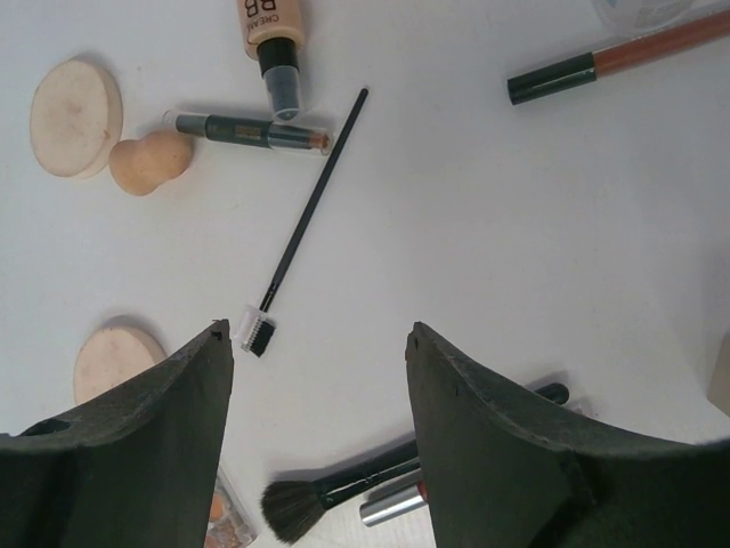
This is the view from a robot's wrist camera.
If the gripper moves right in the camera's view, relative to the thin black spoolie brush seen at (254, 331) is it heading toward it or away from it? Away from it.
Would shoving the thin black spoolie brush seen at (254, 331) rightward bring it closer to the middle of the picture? Yes.
